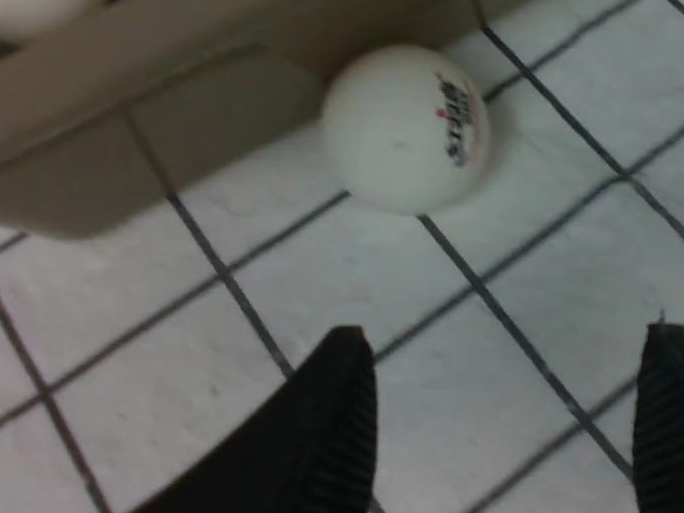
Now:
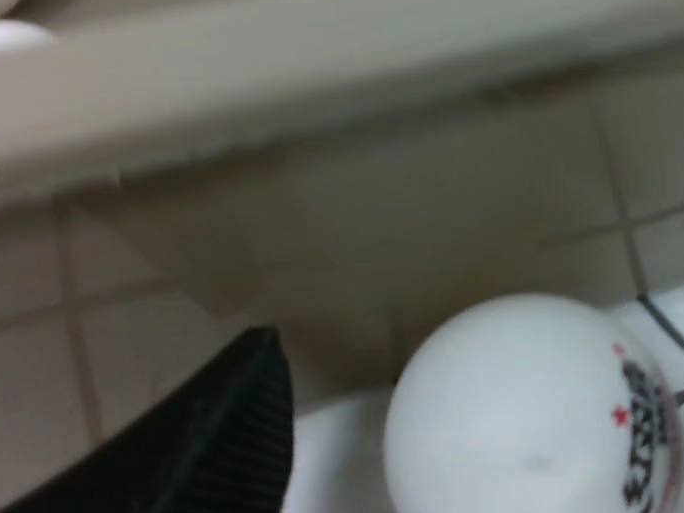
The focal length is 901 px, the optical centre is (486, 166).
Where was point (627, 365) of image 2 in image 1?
[444, 84]
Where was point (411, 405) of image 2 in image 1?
[329, 122]
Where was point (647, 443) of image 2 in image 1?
[457, 125]
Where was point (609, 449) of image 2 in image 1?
[436, 131]
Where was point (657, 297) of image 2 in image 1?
[492, 24]
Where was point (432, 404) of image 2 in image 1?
[340, 120]
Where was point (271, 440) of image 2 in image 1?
on the gripper
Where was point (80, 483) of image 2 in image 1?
on the gripper
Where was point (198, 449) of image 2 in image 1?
on the gripper
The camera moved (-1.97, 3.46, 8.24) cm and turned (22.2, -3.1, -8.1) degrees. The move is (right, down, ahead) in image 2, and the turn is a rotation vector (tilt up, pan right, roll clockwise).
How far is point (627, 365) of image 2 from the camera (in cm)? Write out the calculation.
Same point in image 1: (444, 84)
Lens distortion: small
Corrected for the turn = (444, 84) rotated by (-22.2, 3.1, 8.1) degrees = (479, 438)
Shift in x = 479 - 627 = -148 px
Pixels from centre = 479 - 486 = -7 px
Depth = (focal length × move right - pixels from centre × move ahead) / shift = (901 × (-1.97) - (-7) × 8.24) / (-148) = (-1774.97 - (-57.68)) / (-148) = -1717.29 / (-148) = 11.6 cm
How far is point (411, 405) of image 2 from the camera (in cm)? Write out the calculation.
Same point in image 1: (329, 122)
Lens distortion: small
Corrected for the turn = (329, 122) rotated by (-22.2, 3.1, 8.1) degrees = (355, 461)
Shift in x = 355 - 411 = -56 px
Pixels from centre = 355 - 486 = -131 px
Depth = (focal length × move right - pixels from centre × move ahead) / shift = (901 × (-1.97) - (-131) × 8.24) / (-56) = (-1774.97 - (-1079.44)) / (-56) = -695.53 / (-56) = 12.4 cm
